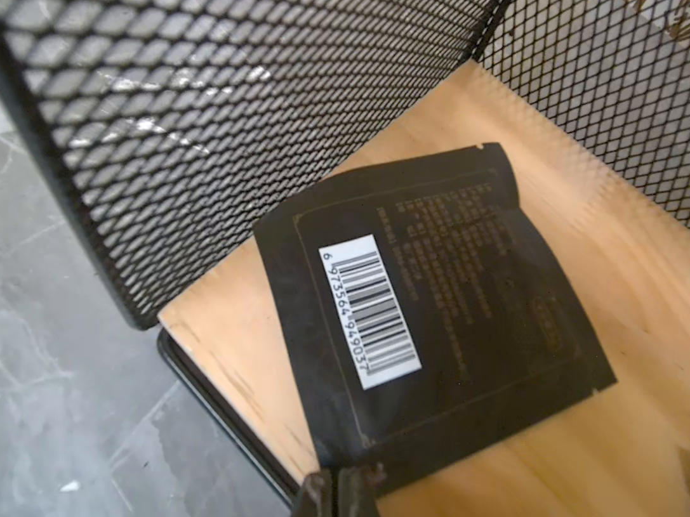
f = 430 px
The camera sees the surface at 29,479 at a depth of 9.5 cm.
The camera sees the surface at 433,295 at a depth of 12.7 cm.
The distance from the camera to the surface at 378,313 is 12.1 cm.
